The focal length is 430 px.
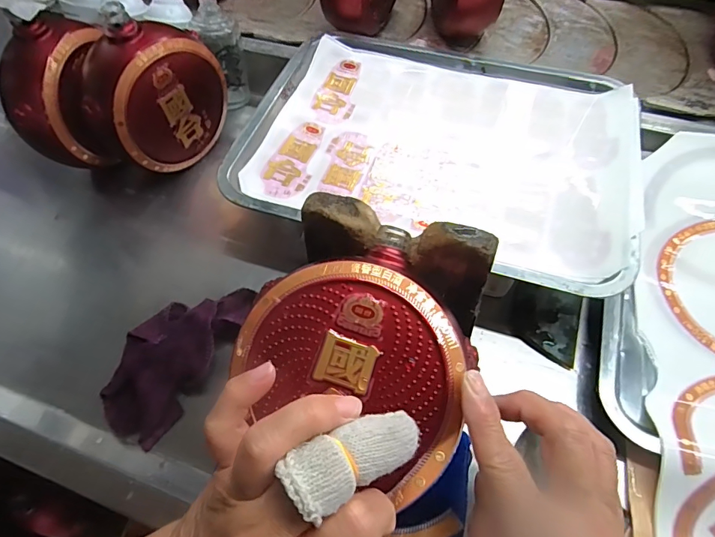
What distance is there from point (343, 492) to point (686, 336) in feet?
1.09

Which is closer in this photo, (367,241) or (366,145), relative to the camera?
(367,241)

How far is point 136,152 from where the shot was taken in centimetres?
41.5

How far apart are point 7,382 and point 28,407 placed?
0.04 meters

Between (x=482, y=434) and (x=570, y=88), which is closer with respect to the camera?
(x=482, y=434)

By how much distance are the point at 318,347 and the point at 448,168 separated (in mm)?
235

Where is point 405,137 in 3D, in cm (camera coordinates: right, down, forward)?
(4.7, -12.8, 42.0)

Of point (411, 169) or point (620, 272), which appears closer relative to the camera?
point (620, 272)

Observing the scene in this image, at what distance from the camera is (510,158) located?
398mm

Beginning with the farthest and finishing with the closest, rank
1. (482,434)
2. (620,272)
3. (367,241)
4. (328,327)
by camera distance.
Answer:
(620,272) → (367,241) → (328,327) → (482,434)

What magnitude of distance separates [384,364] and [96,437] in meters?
0.26

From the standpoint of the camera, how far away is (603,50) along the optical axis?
1.648 feet

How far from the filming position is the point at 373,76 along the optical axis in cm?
46.3

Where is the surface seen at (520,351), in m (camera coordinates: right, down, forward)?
(0.138, 0.070, 0.363)

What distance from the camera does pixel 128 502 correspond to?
0.31 m

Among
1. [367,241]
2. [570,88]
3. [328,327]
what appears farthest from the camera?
[570,88]

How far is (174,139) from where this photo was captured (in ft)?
1.44

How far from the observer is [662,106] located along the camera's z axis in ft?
1.47

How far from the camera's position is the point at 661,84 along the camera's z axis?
47.3 cm

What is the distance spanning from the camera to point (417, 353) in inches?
9.15

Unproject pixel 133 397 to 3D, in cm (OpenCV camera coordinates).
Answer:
(-17.4, 10.0, 33.3)

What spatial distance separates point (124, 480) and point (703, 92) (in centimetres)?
66.1

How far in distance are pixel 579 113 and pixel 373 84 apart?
0.678 feet
